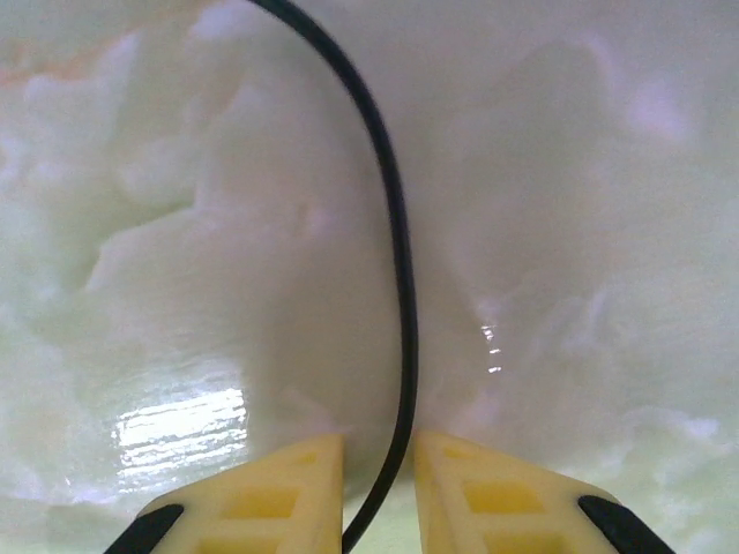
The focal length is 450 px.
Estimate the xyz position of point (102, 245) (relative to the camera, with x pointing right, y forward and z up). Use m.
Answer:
(-0.049, 0.081, 0.006)

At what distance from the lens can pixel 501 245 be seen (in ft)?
0.278

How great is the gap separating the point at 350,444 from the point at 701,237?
0.266ft

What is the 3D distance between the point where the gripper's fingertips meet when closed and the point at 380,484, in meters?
0.008

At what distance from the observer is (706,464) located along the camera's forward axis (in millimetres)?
99

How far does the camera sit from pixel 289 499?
0.070 meters

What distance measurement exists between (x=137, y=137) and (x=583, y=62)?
0.079 metres

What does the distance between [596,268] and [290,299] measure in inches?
2.34

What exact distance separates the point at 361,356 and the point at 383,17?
0.199 ft

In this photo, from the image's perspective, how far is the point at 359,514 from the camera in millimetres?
97

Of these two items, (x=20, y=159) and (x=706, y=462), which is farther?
(x=706, y=462)

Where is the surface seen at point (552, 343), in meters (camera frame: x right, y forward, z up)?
(0.036, 0.090, -0.013)

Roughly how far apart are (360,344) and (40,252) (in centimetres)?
6.1

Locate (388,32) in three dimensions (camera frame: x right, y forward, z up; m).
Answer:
(0.003, 0.075, 0.041)

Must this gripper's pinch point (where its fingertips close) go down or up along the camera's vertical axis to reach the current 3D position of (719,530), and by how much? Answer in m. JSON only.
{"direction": "down", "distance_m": 0.022}

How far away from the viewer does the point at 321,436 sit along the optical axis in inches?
3.40

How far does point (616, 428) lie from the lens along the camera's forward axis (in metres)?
0.096

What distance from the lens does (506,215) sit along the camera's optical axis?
0.084 m

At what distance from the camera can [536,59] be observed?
7.7cm

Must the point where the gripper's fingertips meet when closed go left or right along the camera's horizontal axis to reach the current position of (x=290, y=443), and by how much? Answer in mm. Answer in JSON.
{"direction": "left", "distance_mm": 19}

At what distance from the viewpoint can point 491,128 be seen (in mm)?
80

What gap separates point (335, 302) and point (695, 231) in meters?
0.071

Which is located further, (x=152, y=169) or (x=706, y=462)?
(x=706, y=462)

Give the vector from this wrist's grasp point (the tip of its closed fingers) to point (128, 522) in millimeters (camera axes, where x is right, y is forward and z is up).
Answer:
(-54, 3, -16)
